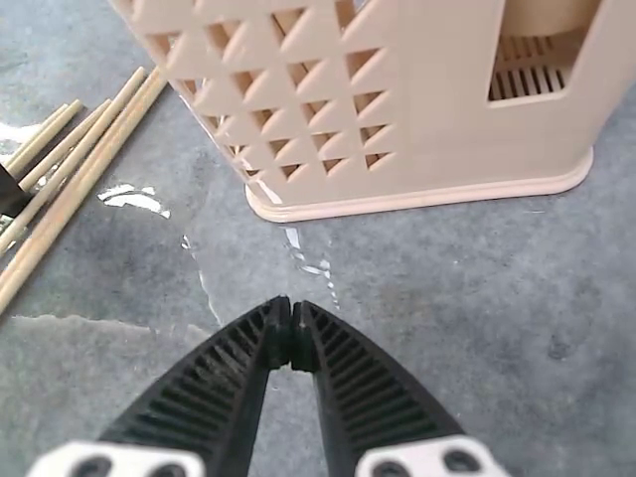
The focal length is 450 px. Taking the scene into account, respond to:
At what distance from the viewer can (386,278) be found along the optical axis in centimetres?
17.9

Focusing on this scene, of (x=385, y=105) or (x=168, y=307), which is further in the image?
(x=168, y=307)

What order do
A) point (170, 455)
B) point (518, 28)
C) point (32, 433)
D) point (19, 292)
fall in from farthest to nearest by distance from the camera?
point (19, 292), point (32, 433), point (518, 28), point (170, 455)

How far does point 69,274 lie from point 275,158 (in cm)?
12.4

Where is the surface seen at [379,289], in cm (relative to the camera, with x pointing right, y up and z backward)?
(2.0, -2.0, -17.8)

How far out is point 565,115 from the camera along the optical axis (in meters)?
0.142

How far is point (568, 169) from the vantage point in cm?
17.2

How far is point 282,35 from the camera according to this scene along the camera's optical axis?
111 mm

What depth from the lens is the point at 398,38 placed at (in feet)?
0.365

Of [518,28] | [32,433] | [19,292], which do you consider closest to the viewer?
[518,28]

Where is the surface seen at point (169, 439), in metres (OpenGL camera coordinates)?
(-0.028, -0.036, -0.080)

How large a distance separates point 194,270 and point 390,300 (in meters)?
0.087

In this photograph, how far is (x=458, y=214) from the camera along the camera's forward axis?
0.608 feet

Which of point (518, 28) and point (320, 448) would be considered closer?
point (518, 28)

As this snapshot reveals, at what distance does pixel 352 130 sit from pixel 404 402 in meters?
0.087

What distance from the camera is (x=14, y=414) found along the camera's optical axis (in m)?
0.186

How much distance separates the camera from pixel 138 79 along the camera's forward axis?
0.256 m

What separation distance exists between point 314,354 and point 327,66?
0.245ft

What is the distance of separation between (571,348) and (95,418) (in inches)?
7.14

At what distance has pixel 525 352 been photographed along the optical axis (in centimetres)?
15.8

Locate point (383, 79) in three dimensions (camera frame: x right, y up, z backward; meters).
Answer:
(0.015, 0.044, -0.124)

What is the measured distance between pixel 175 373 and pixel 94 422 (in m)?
0.110

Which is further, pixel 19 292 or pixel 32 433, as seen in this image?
pixel 19 292
